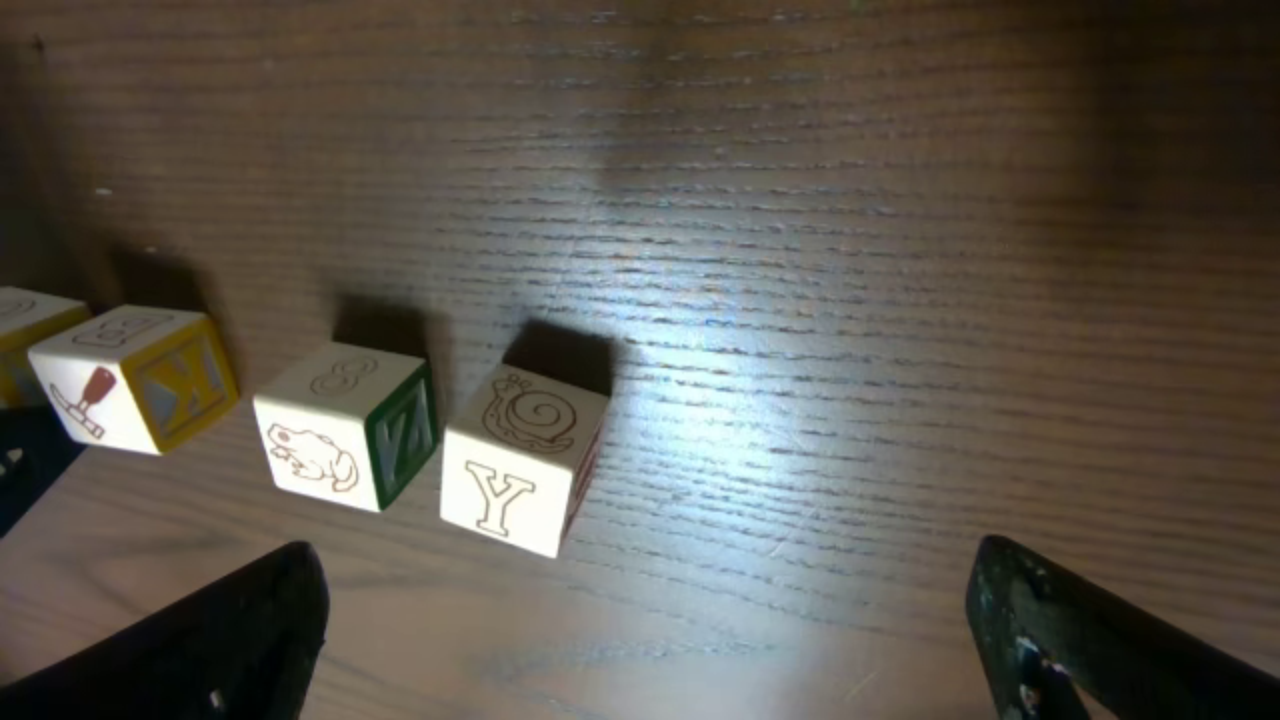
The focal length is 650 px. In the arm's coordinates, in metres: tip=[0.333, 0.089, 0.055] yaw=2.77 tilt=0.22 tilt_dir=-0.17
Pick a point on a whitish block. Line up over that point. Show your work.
Whitish block: at (523, 439)
Where the gripper would land: (698, 379)
Offset right in the picture ≈ -0.035 m
Offset up in the picture ≈ -0.006 m
Picture right, in the arm's axes = (cos(yaw), sin(yaw)) = (cos(2.77), sin(2.77)) = (-0.932, 0.363)
Picture up, in the arm's axes = (-sin(yaw), cos(yaw)) = (-0.363, -0.932)
Move = offset right · picture right + offset up · picture up = -0.035 · (-0.932, 0.363) + (-0.006) · (-0.363, -0.932) = (0.035, -0.007) m
Goal = tip + move = (0.333, 0.089) + (0.035, -0.007) = (0.368, 0.082) m
Distance to move = √(0.035² + (-0.007)²) = 0.036 m
Lined up to begin with (within 0.02 m)? 0.036 ≥ 0.02, so no
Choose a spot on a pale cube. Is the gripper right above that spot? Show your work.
Pale cube: at (135, 369)
Where the gripper would land: (698, 379)
Offset right in the picture ≈ -0.139 m
Offset up in the picture ≈ -0.002 m
Picture right, in the arm's axes = (cos(yaw), sin(yaw)) = (cos(2.77), sin(2.77)) = (-0.932, 0.363)
Picture up, in the arm's axes = (-sin(yaw), cos(yaw)) = (-0.363, -0.932)
Move = offset right · picture right + offset up · picture up = -0.139 · (-0.932, 0.363) + (-0.002) · (-0.363, -0.932) = (0.130, -0.049) m
Goal = tip + move = (0.333, 0.089) + (0.130, -0.049) = (0.463, 0.040) m
Distance to move = √(0.130² + (-0.049)²) = 0.139 m
Lined up (within 0.02 m)? 0.139 ≥ 0.02, so no
